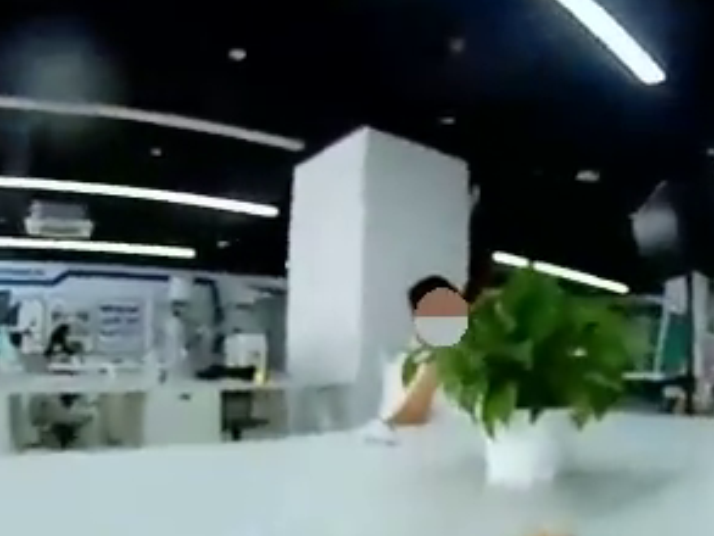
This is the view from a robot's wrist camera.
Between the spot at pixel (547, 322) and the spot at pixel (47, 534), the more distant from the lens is the spot at pixel (547, 322).
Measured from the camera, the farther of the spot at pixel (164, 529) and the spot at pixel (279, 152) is the spot at pixel (279, 152).
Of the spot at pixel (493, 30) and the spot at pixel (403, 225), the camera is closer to the spot at pixel (493, 30).
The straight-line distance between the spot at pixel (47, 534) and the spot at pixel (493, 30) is 3.0 meters.
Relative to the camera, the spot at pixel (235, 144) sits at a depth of 4.2 meters.
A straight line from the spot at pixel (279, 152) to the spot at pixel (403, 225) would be 1.3 meters long.
